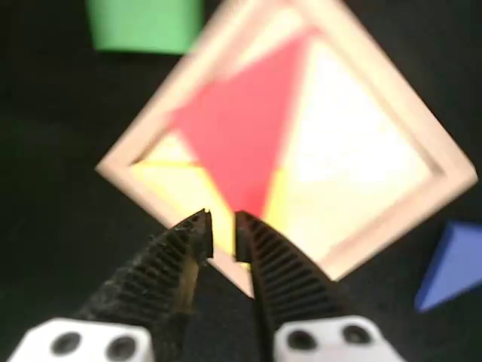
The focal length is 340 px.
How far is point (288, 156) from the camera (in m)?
0.159
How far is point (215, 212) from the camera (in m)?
0.167
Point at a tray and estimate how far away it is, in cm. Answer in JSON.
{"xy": [392, 113], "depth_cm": 15.2}
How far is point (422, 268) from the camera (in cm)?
18.2
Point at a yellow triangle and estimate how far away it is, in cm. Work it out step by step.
Position in the image: (177, 189)
Edge pixels: (176, 214), (211, 182)
Span in pixels = sqrt((211 - 176)^2 + (214 - 182)^2) = 47 px
Physical span: about 2.4 cm
Depth = focal length * physical span / span in pixels = 340 * 2.4 / 47 = 17.4 cm
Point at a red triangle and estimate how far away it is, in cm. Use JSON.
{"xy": [241, 128], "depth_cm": 15.4}
